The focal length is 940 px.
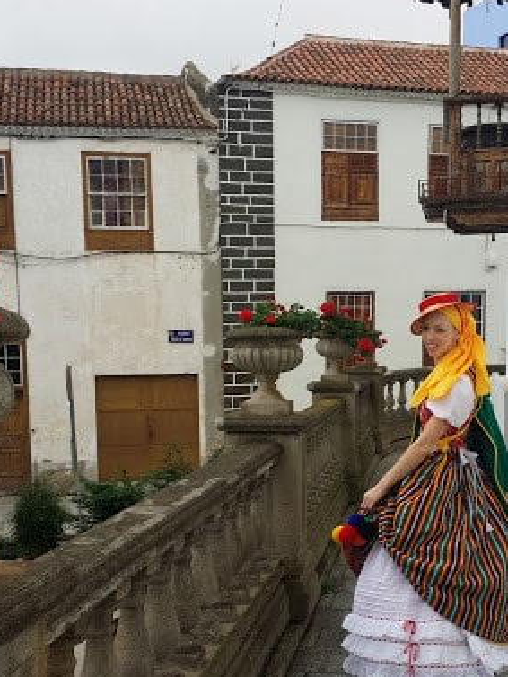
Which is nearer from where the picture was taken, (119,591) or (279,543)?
(119,591)

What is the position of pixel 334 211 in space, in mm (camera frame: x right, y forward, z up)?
(1549, 18056, 2425)

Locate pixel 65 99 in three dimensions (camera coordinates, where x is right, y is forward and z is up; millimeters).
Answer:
(-3520, 18177, 4461)

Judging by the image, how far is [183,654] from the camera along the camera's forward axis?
3209 millimetres

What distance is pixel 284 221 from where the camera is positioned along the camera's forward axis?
17.9 m

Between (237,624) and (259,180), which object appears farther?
(259,180)

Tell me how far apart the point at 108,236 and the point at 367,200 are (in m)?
4.95

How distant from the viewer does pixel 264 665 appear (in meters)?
4.25

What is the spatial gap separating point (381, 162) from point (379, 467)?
895 cm

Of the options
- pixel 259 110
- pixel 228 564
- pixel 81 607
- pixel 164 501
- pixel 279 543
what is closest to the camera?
pixel 81 607

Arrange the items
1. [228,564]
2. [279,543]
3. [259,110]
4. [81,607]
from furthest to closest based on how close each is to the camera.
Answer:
[259,110] → [279,543] → [228,564] → [81,607]

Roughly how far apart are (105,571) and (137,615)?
425 mm

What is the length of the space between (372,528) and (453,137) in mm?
4626

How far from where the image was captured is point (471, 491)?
4020mm

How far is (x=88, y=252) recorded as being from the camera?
18.0 m

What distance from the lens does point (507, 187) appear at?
25.5 ft

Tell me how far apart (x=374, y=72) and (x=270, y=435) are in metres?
14.5

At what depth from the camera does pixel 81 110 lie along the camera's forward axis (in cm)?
1794

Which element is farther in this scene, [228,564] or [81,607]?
[228,564]

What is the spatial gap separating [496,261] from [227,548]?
1517 centimetres

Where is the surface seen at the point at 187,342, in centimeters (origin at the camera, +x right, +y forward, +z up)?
(-126, 1807, -8)

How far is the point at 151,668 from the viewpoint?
2821 millimetres

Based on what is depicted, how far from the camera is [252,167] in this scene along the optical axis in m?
17.8
